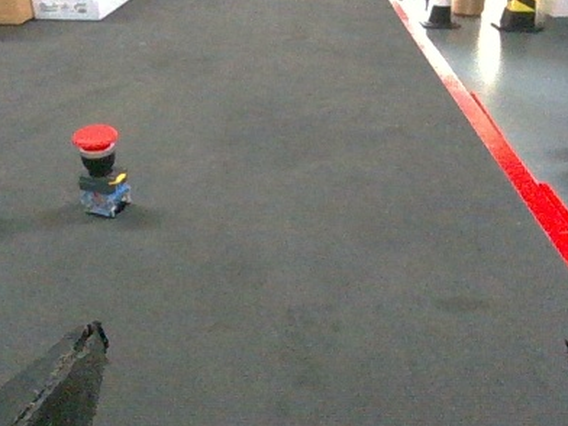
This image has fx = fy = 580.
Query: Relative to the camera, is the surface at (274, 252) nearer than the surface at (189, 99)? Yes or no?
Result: yes
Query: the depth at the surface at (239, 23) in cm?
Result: approximately 115.3 cm
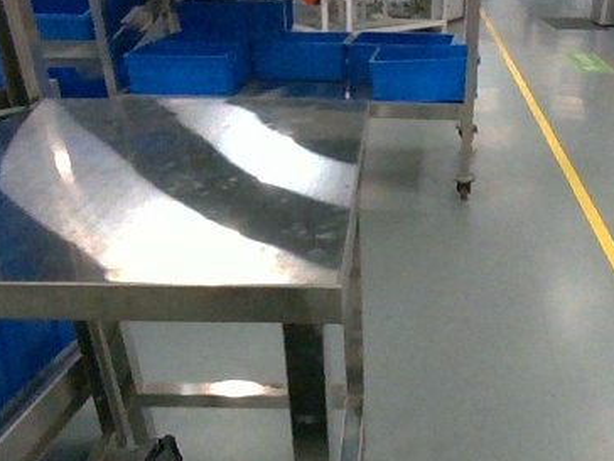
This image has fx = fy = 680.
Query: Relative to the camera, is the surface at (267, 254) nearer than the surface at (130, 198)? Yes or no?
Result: yes
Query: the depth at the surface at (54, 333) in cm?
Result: approximately 146.1 cm
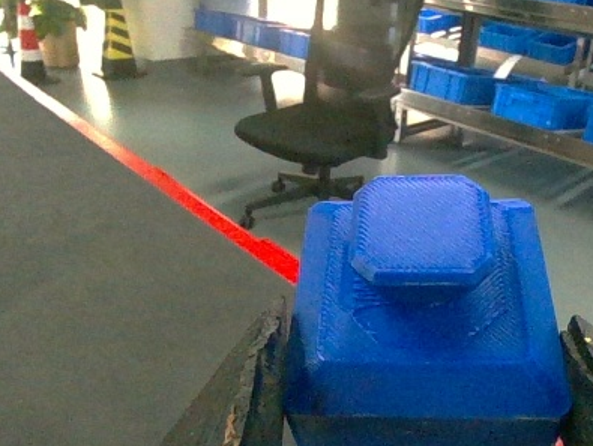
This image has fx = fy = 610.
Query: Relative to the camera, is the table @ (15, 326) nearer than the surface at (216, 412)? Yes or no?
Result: no
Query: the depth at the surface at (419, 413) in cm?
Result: approximately 8.6 cm
